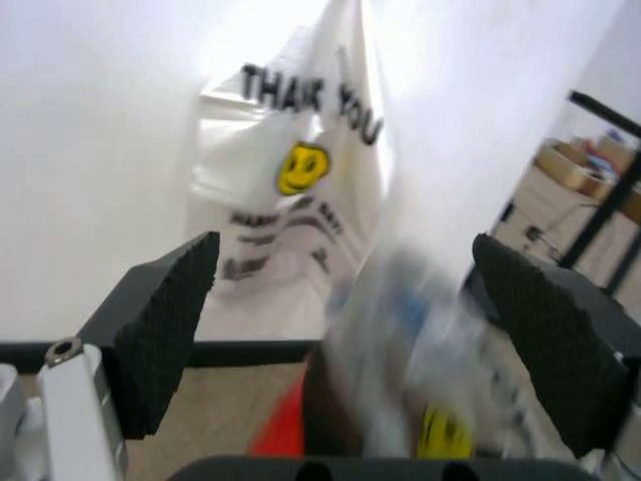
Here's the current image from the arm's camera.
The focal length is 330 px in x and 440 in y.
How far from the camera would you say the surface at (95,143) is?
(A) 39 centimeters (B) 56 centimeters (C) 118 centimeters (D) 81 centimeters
(A) 39 centimeters

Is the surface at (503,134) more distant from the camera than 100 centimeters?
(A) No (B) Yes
(A) No

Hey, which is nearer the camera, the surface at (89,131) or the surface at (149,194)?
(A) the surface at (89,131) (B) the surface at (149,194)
(A) the surface at (89,131)

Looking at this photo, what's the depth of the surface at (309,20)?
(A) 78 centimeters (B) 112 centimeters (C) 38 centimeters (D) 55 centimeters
(C) 38 centimeters

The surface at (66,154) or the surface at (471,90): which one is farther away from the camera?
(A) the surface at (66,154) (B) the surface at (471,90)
(B) the surface at (471,90)

